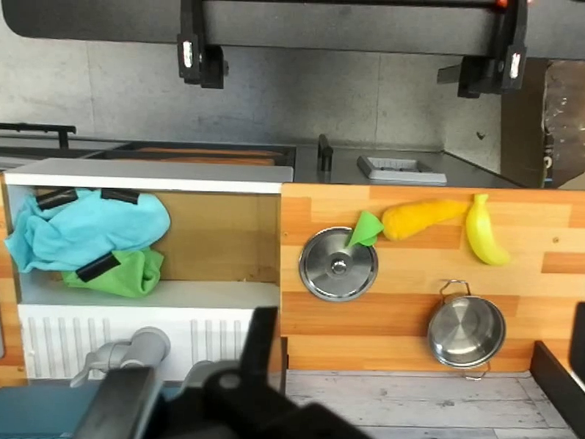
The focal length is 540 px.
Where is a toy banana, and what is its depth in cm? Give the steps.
Position in the image: (483, 233)
Edges: (472, 203), (494, 265)
Size in pixels = sqrt((494 - 472)^2 + (265 - 203)^2) = 66 px
Physical size ≈ 8.0 cm
Depth = focal length * physical size / size in pixels = 540 * 8.0 / 66 = 65.5 cm
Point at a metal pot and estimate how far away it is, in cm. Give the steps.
Position in the image: (466, 332)
Edges: (427, 331), (505, 331)
Size in pixels = 505 - 427 = 78 px
Physical size ≈ 9.8 cm
Depth = focal length * physical size / size in pixels = 540 * 9.8 / 78 = 67.8 cm
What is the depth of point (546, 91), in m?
0.829
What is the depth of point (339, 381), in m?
0.693
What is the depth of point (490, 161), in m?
1.231
